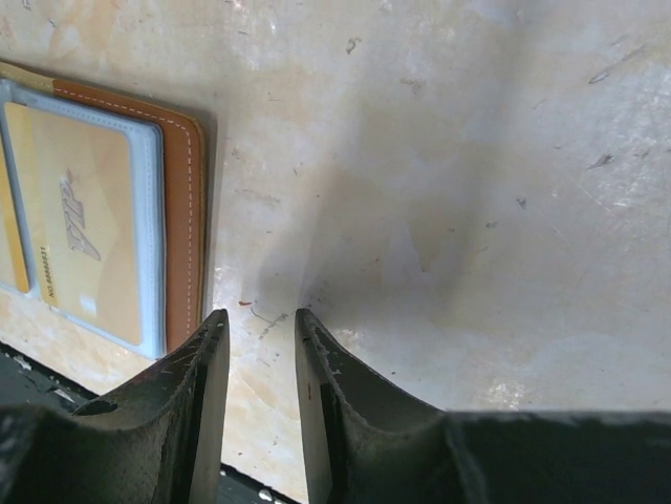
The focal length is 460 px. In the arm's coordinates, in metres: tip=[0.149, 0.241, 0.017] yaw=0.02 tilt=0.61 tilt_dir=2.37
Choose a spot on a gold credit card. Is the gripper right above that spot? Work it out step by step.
Gold credit card: pixel (69, 152)
Going straight down, the gripper lands at: (272, 307)
Gap right in the image ~ -0.068 m
Gap up in the image ~ 0.048 m
Image right, in the arm's axes = (cos(yaw), sin(yaw)) = (cos(0.02), sin(0.02)) = (1.000, 0.020)
Image up, in the arm's axes = (-sin(yaw), cos(yaw)) = (-0.020, 1.000)
Move = gap right * image right + gap up * image up = -0.068 * (1.000, 0.020) + 0.048 * (-0.020, 1.000) = (-0.069, 0.047) m
Target = tip + move = (0.149, 0.241) + (-0.069, 0.047) = (0.080, 0.288) m
Length of the move = sqrt((-0.069)**2 + 0.047**2) = 0.083 m
Lined up (within 0.02 m)? 0.083 >= 0.02, so no
